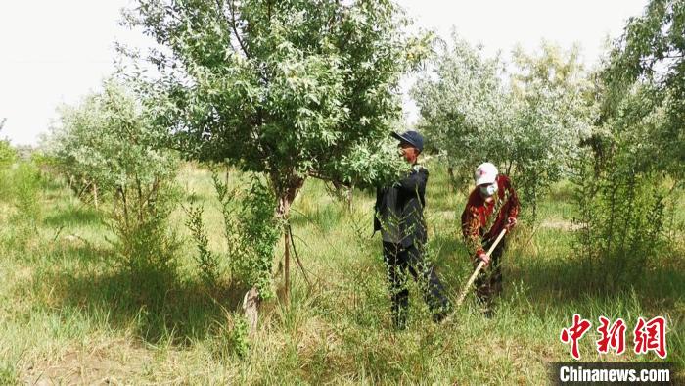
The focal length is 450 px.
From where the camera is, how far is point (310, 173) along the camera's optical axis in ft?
14.7

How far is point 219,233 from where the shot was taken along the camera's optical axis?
31.1 feet

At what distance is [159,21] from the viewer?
14.7 ft

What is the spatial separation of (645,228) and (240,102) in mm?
5135

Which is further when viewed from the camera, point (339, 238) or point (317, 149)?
point (339, 238)

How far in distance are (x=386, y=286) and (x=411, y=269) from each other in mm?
983

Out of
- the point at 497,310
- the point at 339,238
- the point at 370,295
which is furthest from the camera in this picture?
the point at 339,238

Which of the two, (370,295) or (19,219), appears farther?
(19,219)

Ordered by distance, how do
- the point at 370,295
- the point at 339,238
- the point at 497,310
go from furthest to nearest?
the point at 339,238 > the point at 497,310 > the point at 370,295

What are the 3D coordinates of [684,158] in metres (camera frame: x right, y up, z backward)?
(4.00, 0.41, -5.27)

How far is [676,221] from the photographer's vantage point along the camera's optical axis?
934 centimetres

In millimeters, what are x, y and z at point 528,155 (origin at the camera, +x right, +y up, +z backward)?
(3429, 693, -8289)

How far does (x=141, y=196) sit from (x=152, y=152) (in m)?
1.30

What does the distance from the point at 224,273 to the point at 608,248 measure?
5016mm

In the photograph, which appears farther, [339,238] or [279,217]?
[339,238]

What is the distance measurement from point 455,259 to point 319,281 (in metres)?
2.13

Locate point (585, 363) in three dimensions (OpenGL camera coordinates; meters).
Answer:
(2.17, -1.53, -4.03)

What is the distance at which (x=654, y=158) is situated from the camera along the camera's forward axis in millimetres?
5473

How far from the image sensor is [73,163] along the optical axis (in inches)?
643

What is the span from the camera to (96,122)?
955cm

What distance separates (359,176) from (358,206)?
24.2ft

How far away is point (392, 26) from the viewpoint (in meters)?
4.29

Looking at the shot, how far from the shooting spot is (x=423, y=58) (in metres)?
4.39
